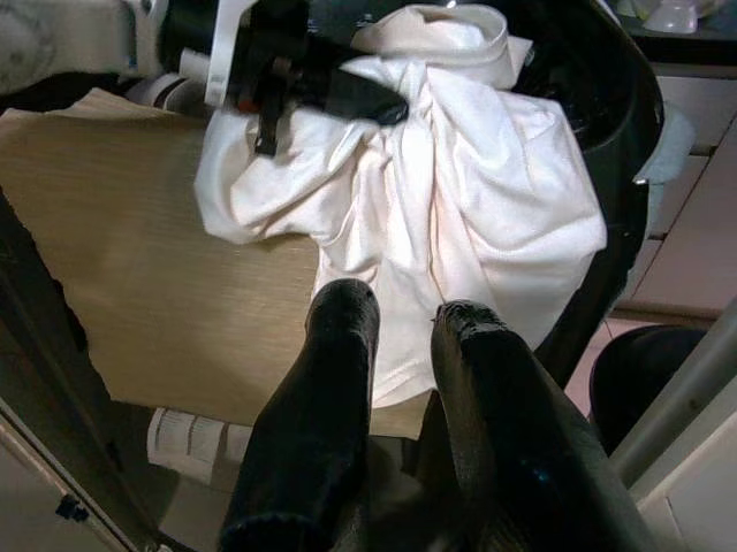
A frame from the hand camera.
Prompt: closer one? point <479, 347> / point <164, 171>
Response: Point <479, 347>.

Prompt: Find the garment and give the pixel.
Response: <461, 173>

